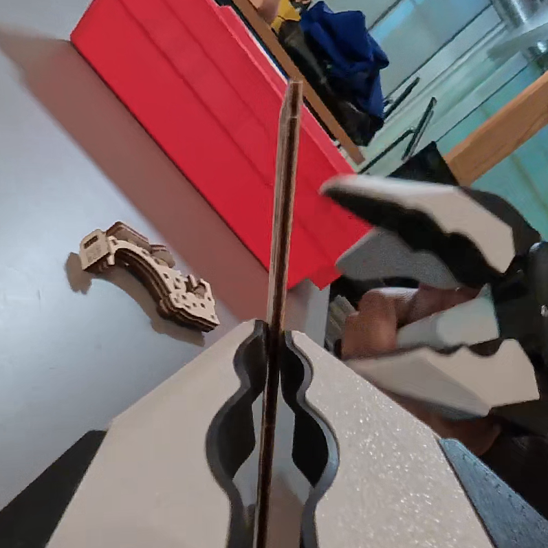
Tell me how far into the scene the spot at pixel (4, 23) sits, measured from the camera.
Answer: approximately 0.404 meters
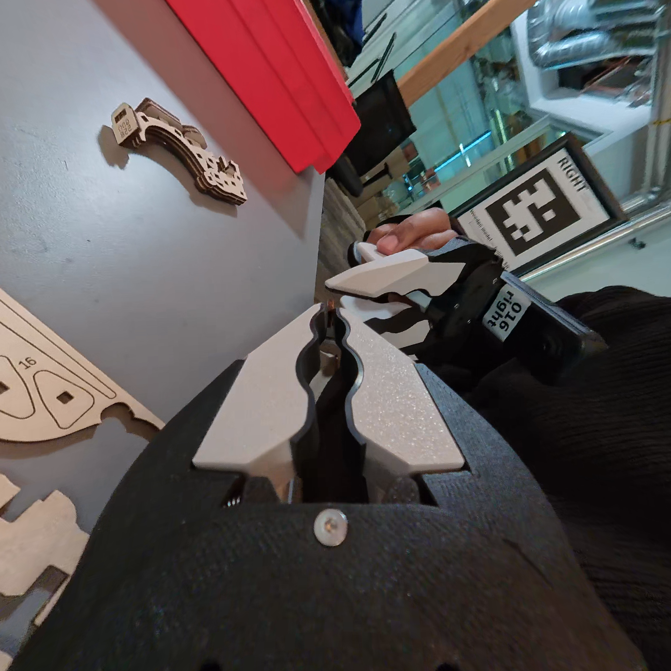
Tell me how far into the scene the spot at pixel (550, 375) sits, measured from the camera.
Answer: approximately 0.191 meters
